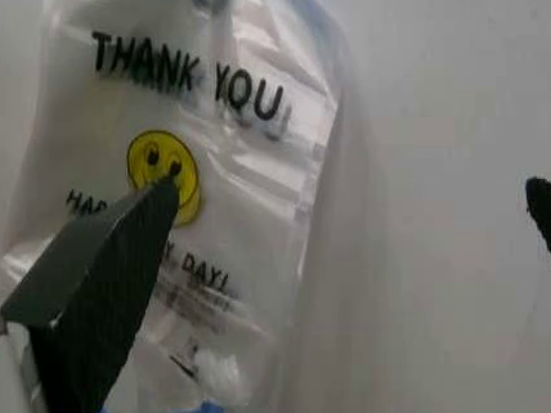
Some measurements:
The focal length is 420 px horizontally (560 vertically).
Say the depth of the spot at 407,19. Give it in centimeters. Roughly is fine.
Measured from the camera, the spot at 407,19 is 41 cm away.
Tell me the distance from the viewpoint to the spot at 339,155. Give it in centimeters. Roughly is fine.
Relative to the camera, the spot at 339,155 sits at a depth of 44 cm.
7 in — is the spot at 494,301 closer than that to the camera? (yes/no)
no
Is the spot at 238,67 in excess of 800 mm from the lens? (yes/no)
no
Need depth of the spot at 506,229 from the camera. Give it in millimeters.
From the lens, the spot at 506,229 is about 401 mm away.
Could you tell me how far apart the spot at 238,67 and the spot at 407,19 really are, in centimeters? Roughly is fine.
A string stretched from the spot at 238,67 to the spot at 407,19 would measure 17 cm.
